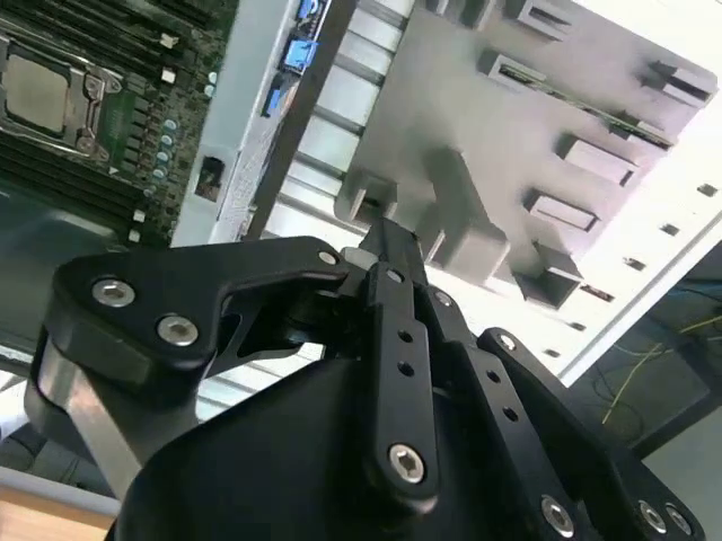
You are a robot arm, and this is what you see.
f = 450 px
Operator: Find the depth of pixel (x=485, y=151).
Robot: 339 millimeters
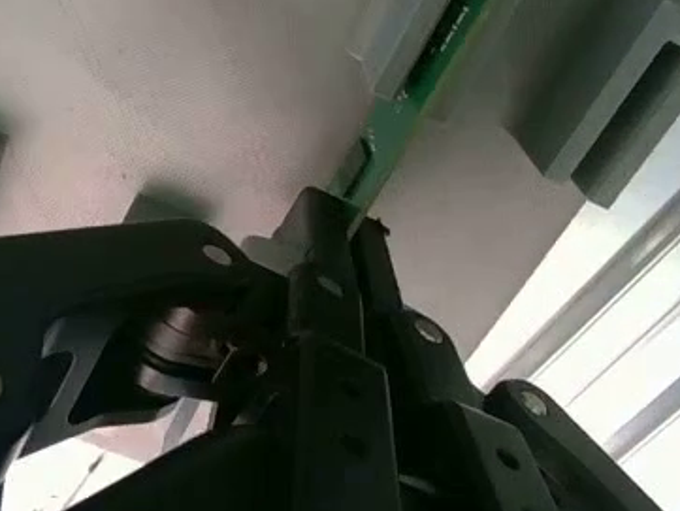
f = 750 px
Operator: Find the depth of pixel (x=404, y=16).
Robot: 140 millimeters
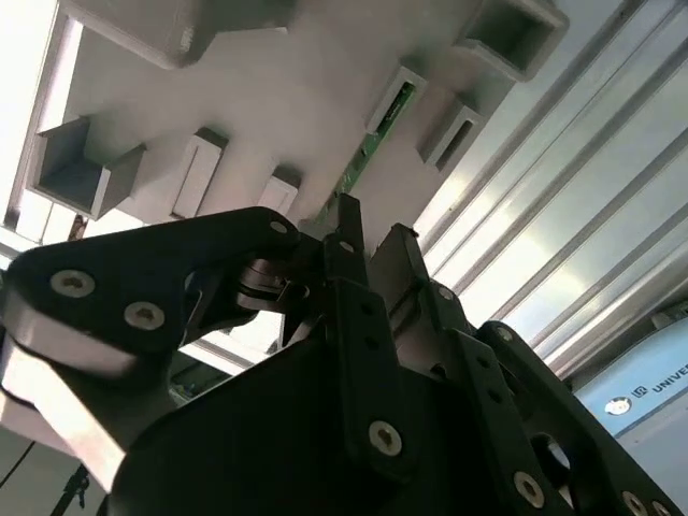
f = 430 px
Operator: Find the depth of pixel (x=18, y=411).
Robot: 78 millimeters
